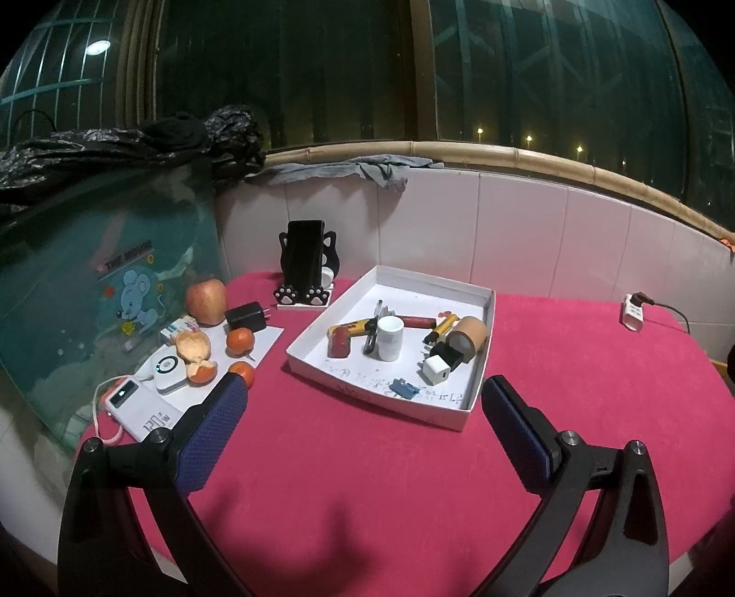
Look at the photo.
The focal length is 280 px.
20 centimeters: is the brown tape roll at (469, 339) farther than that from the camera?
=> Yep.
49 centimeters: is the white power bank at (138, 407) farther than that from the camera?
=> Nope.
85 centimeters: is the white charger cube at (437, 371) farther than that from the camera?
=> Nope.
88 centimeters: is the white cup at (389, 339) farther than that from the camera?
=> Nope.
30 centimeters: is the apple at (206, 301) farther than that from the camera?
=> Yep.
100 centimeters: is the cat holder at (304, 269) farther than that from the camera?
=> Nope.
